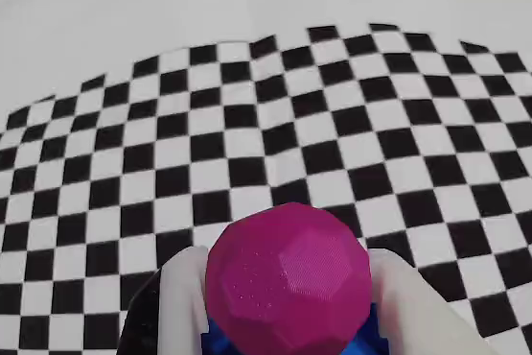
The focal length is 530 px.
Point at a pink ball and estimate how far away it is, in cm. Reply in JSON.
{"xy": [289, 279], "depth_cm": 9.8}
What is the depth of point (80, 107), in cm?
31.6
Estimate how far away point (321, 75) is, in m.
0.31
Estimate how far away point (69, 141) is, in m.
0.29
